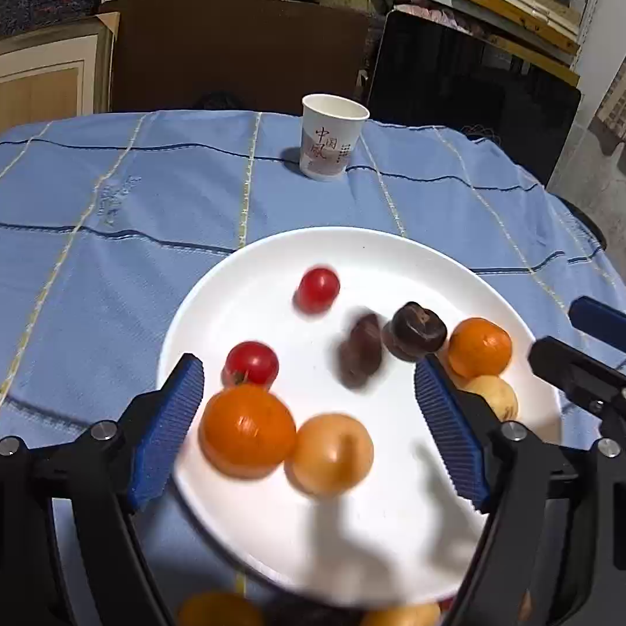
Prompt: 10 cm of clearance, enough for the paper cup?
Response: Yes

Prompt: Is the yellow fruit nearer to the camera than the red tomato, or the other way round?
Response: The yellow fruit

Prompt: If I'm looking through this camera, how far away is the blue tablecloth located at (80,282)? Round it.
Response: 23 cm

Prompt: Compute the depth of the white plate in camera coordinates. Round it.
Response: 21 cm

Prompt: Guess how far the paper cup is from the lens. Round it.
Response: 35 cm

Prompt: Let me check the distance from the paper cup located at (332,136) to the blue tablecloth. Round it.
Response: 27 cm

